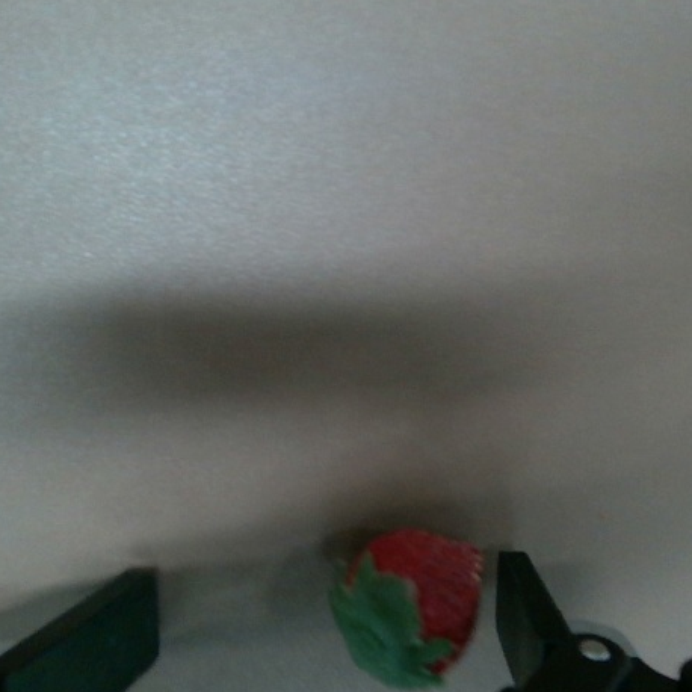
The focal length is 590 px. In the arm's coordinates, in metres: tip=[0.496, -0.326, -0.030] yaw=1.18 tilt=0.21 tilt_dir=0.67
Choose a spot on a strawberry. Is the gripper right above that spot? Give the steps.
Strawberry: at (407, 597)
Spot straight below the gripper: (326, 564)
Error right in the image ~ 0.012 m
Error up in the image ~ 0.017 m (measured in the arm's xy plane; from this camera angle, the point appears below the landing spot)
Image right, in the arm's axes = (cos(yaw), sin(yaw)) = (cos(1.18), sin(1.18)) = (0.381, 0.925)
Image up, in the arm's axes = (-sin(yaw), cos(yaw)) = (-0.925, 0.381)
Move = error right * image right + error up * image up = 0.012 * (0.381, 0.925) + 0.017 * (-0.925, 0.381) = (-0.011, 0.018) m
Goal = tip + move = (0.496, -0.326) + (-0.011, 0.018) = (0.485, -0.308) m
Distance to move = sqrt((-0.011)**2 + 0.018**2) = 0.021 m
Lined up (within 0.02 m)? 0.021 >= 0.02, so no
